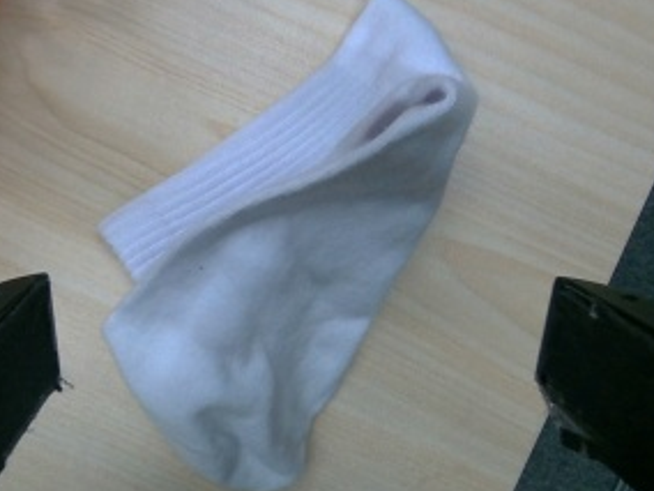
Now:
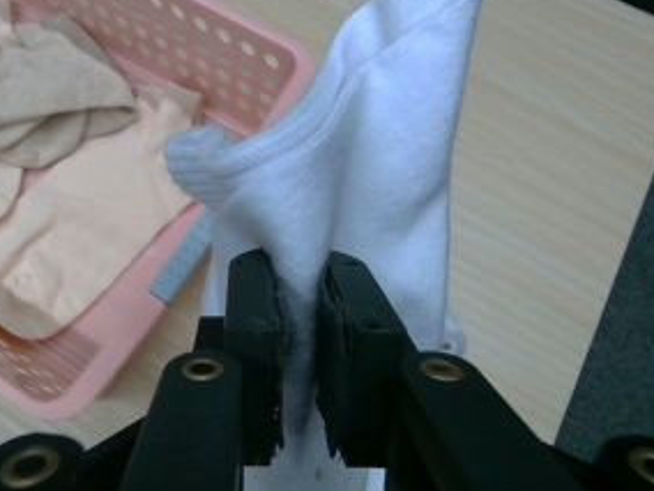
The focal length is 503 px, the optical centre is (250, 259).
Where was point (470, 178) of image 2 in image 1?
out of view
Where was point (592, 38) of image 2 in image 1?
out of view
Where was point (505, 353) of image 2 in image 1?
[543, 122]
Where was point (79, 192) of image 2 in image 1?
out of view
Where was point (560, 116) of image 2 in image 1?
out of view
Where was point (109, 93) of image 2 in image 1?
out of view
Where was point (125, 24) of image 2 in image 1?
out of view
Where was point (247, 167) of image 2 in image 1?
moved
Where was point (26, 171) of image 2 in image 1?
out of view
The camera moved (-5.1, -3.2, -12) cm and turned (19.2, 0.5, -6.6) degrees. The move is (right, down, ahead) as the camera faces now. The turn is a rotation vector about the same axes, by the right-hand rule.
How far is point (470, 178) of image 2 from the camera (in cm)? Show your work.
In image 1: out of view, so can't triangulate
Estimated depth: about 32.5 cm
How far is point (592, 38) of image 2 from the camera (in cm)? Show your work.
In image 1: out of view, so can't triangulate
Estimated depth: about 36.3 cm
